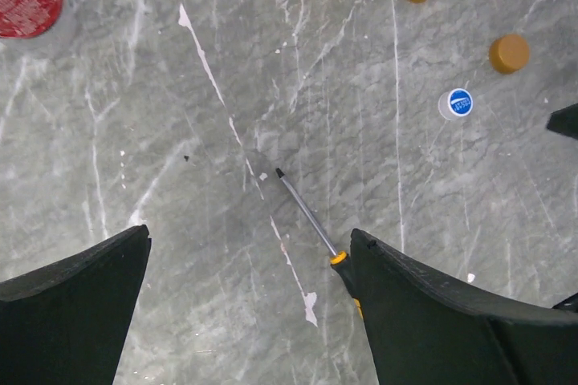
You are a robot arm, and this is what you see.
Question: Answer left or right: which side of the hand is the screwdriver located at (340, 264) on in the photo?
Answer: Right

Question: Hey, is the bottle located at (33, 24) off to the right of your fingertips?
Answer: No

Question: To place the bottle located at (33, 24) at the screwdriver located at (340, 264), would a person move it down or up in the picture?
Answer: Down

